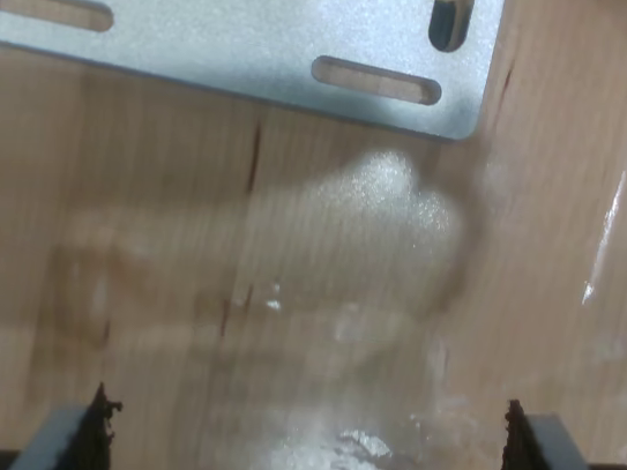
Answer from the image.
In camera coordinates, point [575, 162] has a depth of nineteen centimetres.
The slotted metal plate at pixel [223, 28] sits eighteen centimetres from the camera.
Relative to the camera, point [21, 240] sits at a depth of eighteen centimetres.
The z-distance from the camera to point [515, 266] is nineteen centimetres.
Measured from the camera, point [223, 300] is nineteen centimetres away.
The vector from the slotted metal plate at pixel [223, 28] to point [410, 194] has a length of six centimetres.
